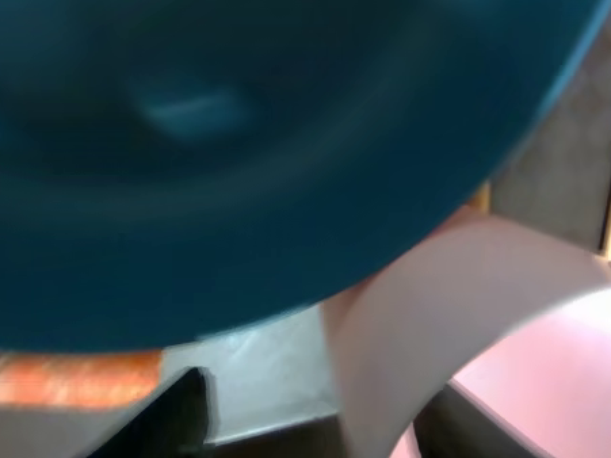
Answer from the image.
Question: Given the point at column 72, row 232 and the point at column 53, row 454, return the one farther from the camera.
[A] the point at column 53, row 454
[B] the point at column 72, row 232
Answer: A

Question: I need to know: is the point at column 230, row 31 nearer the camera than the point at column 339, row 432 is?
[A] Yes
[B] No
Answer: A

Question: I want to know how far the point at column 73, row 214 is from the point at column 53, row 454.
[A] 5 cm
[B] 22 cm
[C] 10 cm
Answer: C

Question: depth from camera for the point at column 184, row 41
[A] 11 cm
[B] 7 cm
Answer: A

